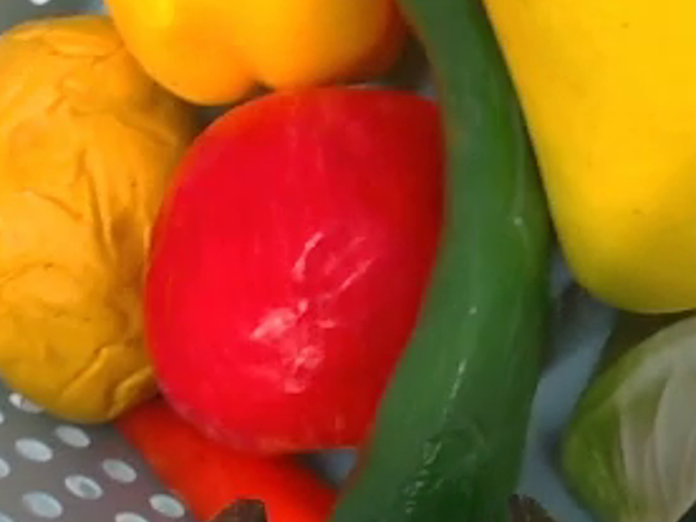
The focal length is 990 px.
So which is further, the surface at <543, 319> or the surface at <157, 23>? The surface at <157, 23>.
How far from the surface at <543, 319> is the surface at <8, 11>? 0.152 meters.
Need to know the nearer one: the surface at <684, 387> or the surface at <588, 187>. The surface at <588, 187>.
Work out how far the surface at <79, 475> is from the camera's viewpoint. 0.230 meters.
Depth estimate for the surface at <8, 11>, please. 0.239 meters.
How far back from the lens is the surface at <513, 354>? 0.147 meters.
